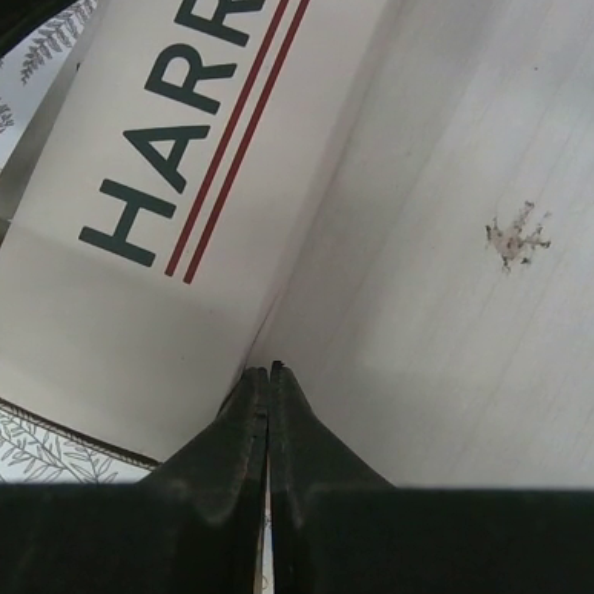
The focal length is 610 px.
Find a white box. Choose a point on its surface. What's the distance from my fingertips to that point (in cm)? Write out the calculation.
Where the fingertips would meet: at (269, 382), depth: about 14.9 cm
White box: at (194, 148), depth: about 12.1 cm
Ahead = object depth - fingertip depth = 12.1 - 14.9 = -2.8 cm
Right of the fingertips: about -1.5 cm
Down from the fingertips: about -5.1 cm
Straight-line distance = sqrt(ahead^2 + right^2 + down^2) = sqrt((-2.8)^2 + (-1.5)^2 + (-5.1)^2) = 6.0 cm
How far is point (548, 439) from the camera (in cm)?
14.8
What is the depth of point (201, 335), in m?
0.120
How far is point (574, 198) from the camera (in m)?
0.153
